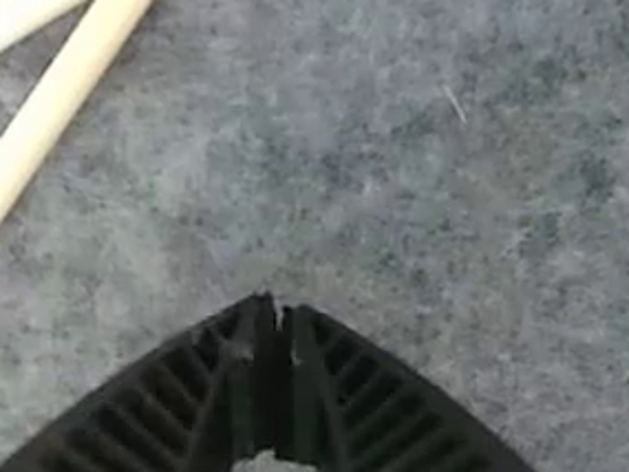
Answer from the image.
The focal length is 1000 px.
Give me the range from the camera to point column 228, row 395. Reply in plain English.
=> Close to 12.0 cm.
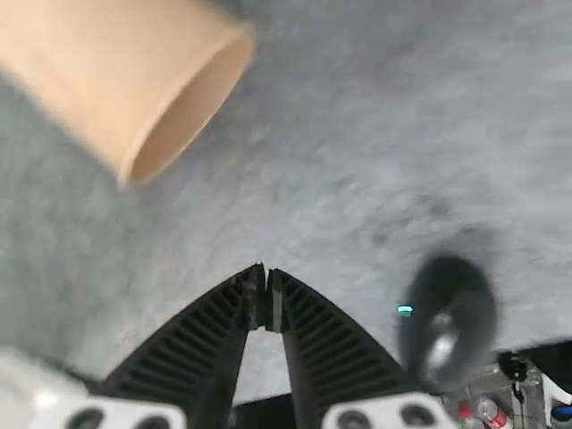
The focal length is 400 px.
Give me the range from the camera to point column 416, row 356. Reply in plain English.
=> Close to 22.8 cm.
